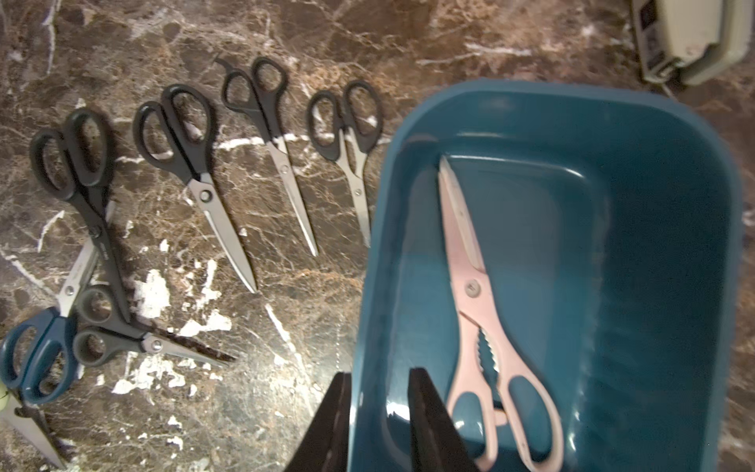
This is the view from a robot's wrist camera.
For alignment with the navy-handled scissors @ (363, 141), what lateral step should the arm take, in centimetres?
Left by 1.5 centimetres.
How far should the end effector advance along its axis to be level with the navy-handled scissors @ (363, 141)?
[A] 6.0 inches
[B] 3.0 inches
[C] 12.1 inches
[A]
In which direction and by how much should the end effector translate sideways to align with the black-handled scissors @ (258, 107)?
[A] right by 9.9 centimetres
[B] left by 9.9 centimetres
[B]
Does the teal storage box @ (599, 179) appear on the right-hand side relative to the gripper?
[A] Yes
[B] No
[A]
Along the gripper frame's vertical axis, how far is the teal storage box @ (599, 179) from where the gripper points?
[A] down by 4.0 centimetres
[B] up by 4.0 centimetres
[B]
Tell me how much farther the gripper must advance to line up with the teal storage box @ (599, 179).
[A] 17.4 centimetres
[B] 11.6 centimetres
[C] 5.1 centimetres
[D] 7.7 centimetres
[B]
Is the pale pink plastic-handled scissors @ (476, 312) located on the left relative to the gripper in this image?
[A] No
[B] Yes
[A]
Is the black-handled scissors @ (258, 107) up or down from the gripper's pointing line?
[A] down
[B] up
[B]
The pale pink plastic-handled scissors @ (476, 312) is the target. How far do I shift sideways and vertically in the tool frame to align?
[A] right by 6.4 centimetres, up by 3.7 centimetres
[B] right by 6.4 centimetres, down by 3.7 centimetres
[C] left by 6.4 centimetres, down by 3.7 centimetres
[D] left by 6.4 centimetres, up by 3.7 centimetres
[B]
